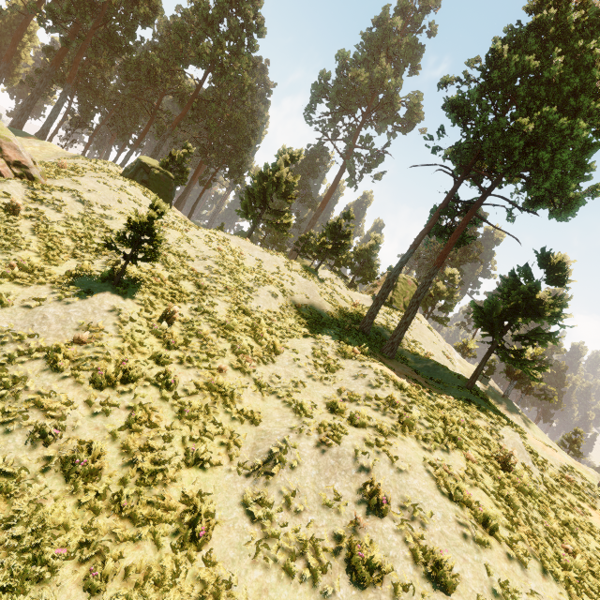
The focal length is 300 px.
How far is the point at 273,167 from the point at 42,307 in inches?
858

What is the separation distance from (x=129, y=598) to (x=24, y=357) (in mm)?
6654

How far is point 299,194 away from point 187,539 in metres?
64.3

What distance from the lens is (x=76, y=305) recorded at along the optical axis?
9.90 meters

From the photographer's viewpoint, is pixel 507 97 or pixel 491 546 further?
pixel 507 97

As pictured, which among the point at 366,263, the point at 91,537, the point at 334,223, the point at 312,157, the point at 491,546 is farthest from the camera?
the point at 312,157

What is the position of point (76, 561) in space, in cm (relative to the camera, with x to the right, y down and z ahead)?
(-360, 421, 484)

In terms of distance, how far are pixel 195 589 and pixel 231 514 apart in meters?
1.33

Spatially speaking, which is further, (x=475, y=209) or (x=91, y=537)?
(x=475, y=209)

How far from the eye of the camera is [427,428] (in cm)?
966

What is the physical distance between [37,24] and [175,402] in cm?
8468

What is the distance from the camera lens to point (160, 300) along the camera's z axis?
1216 cm

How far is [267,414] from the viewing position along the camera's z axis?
9.22 metres

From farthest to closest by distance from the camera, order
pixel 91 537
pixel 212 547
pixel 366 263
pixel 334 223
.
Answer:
pixel 366 263, pixel 334 223, pixel 212 547, pixel 91 537

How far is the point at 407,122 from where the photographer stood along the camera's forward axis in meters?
53.5

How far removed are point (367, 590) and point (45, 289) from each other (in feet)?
41.0

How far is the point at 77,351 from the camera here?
335 inches

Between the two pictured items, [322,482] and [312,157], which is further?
[312,157]

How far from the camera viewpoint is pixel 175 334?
10383 millimetres

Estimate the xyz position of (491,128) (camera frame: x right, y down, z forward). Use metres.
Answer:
(10.73, -9.58, 16.80)

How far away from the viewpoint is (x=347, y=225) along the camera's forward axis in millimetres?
26125

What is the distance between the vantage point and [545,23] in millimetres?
16047

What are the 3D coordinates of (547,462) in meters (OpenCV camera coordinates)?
(11.38, 7.49, 13.82)
